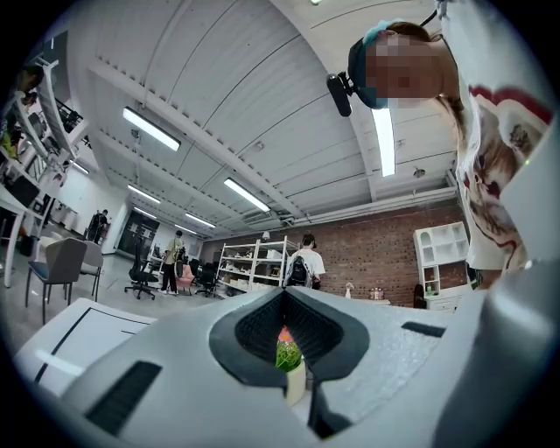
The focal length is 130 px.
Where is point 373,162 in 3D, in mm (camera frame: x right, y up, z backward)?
(1609, 1062, -1943)

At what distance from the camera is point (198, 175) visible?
288.4cm

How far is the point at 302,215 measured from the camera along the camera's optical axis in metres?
3.87

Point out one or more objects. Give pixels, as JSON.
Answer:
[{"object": "pot", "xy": [294, 381]}]

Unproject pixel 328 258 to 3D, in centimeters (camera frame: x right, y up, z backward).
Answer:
(112.4, -87.1, -302.1)

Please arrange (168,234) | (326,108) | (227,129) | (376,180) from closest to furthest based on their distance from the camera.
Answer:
(326,108), (227,129), (376,180), (168,234)

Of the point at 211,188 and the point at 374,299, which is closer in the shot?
the point at 374,299

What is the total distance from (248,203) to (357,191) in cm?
291.3

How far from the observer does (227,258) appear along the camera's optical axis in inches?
167.65

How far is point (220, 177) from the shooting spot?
288.8 centimetres

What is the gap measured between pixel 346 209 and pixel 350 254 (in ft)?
3.35

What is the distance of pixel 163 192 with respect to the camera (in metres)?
3.69

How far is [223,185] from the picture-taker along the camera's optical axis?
3.15 meters

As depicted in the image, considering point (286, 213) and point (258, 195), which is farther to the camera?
point (286, 213)

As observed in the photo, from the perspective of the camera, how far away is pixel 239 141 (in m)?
1.98

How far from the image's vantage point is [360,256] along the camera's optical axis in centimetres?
257.9

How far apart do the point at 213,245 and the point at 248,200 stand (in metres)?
3.31

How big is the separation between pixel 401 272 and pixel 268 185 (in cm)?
331.2
